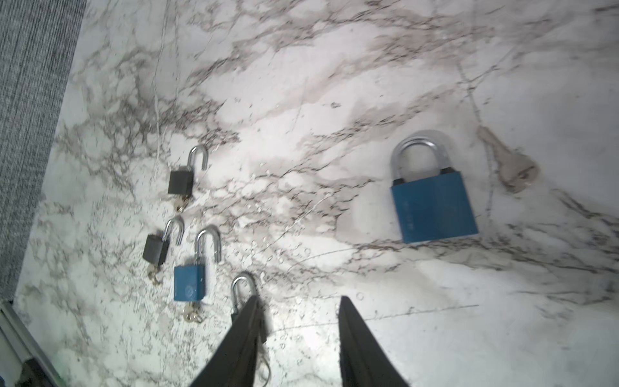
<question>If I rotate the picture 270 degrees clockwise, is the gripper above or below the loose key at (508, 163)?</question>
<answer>below</answer>
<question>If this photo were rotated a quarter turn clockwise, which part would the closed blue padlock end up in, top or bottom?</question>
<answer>bottom</answer>
